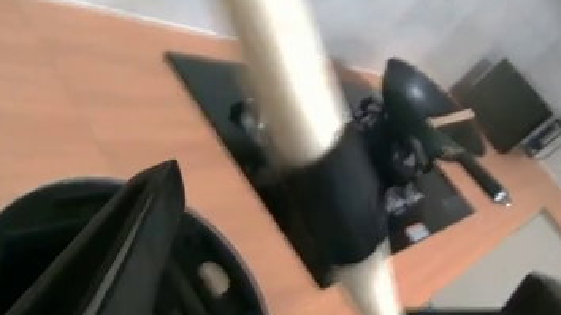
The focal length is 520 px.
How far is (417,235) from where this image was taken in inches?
36.45

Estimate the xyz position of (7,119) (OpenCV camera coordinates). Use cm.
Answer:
(-25.9, -3.5, 53.2)

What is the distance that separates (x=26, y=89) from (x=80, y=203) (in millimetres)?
384

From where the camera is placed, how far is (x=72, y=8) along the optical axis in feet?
2.251

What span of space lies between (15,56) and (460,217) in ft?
2.875

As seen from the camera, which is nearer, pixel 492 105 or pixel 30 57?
pixel 30 57

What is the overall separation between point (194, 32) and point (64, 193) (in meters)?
0.629

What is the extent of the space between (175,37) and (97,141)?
0.264 metres

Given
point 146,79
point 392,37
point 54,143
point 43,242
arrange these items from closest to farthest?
point 43,242 < point 54,143 < point 146,79 < point 392,37

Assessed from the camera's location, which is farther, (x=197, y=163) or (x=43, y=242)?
(x=197, y=163)

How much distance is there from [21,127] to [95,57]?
6.24 inches

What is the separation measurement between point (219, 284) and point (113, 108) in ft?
1.419

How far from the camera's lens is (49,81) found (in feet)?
1.961

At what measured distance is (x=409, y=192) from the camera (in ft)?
3.223

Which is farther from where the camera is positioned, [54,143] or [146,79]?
[146,79]

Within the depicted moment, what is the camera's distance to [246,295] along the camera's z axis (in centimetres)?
26.6

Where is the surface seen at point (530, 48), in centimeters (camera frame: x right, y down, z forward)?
(89.4, -39.3, 178.4)

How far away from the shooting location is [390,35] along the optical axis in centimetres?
118.4

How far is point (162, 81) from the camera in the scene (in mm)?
719

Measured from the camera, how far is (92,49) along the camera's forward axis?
2.188 feet

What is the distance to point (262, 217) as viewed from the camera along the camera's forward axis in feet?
2.291

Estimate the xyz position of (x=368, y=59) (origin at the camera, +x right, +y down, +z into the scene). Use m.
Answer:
(0.210, -0.229, 1.213)

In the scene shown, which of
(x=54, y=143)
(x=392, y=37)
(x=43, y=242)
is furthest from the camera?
(x=392, y=37)
